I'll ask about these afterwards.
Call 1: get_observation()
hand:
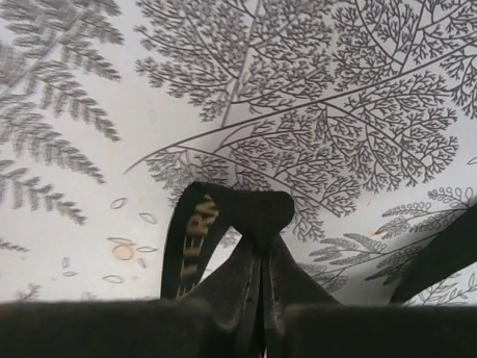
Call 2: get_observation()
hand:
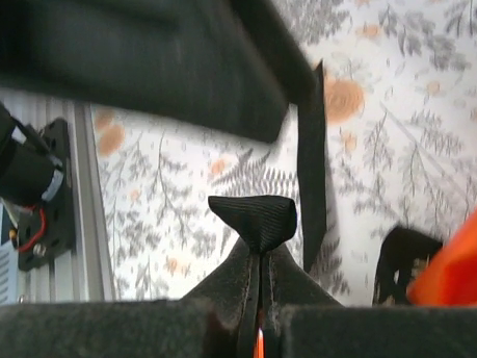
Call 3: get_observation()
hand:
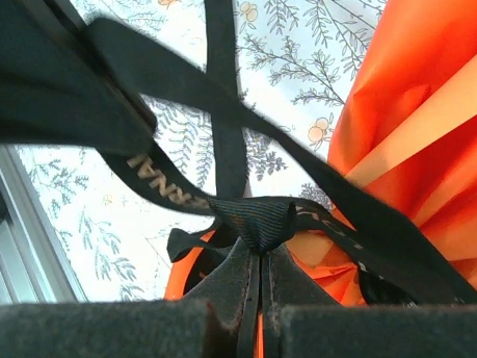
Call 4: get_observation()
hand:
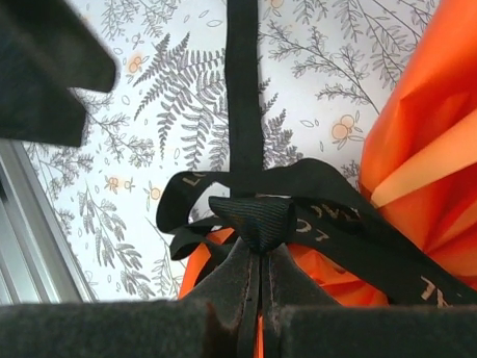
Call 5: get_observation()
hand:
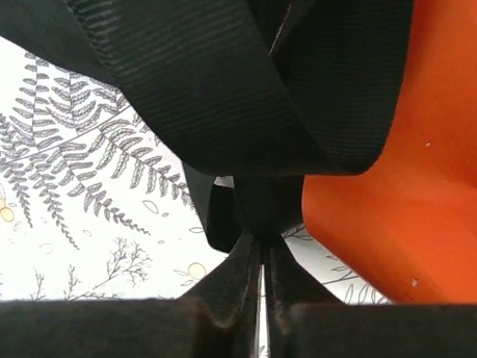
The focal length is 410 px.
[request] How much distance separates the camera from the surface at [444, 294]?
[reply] 8.0cm.
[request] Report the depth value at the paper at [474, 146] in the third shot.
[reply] 16.4cm.
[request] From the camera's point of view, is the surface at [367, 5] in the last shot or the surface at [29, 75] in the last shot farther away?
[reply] The surface at [29, 75] in the last shot.
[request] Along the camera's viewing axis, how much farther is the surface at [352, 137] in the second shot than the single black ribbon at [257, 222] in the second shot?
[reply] 21.2cm.
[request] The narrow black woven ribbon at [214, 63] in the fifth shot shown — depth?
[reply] 7.1cm.
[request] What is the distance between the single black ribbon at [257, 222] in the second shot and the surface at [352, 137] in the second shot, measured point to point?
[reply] 23.3cm.
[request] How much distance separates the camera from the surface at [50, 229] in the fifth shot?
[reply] 20.2cm.
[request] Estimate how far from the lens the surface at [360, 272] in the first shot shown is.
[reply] 16.1cm.
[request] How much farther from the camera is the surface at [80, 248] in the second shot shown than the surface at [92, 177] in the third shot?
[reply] 7.3cm.
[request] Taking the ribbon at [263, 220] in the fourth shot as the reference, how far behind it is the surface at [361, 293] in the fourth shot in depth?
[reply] 7.0cm.
